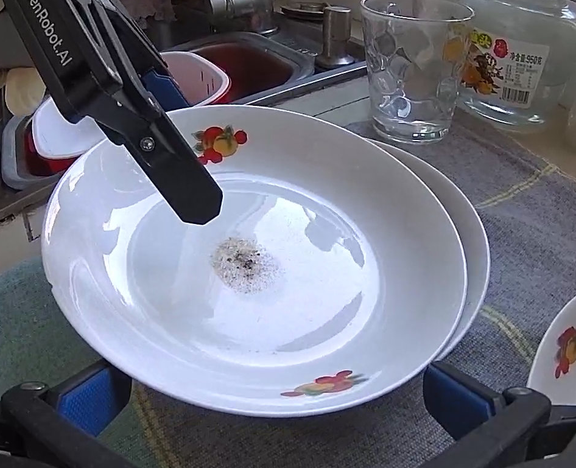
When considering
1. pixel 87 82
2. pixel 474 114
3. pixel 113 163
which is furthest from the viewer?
pixel 474 114

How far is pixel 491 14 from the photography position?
292mm

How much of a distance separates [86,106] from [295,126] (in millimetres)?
123

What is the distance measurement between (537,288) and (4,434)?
234mm

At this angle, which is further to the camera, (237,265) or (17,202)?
(17,202)

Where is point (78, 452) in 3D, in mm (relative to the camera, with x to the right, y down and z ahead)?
(-34, 35, 61)

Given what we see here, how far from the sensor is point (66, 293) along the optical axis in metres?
0.124

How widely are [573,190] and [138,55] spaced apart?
28.8 centimetres

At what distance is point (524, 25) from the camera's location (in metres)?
0.280

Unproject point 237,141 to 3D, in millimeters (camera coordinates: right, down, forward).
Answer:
(-26, -48, 232)

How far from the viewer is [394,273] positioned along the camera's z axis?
0.555ft

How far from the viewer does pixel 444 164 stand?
29.7 cm

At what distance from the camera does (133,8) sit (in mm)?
807

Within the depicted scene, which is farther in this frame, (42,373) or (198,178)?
(42,373)

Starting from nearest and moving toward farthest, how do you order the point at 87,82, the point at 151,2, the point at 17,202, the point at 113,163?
the point at 87,82 < the point at 113,163 < the point at 17,202 < the point at 151,2

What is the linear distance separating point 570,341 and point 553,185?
0.492 feet

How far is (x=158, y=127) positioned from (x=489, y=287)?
0.174m

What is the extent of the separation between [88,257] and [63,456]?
9.9 cm

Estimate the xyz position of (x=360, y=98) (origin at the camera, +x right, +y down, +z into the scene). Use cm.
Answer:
(6.3, -11.9, 38.1)

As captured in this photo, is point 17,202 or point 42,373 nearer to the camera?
point 42,373

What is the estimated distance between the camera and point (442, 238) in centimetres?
16.5

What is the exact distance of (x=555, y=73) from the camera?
0.296 metres

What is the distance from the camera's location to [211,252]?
17.6cm
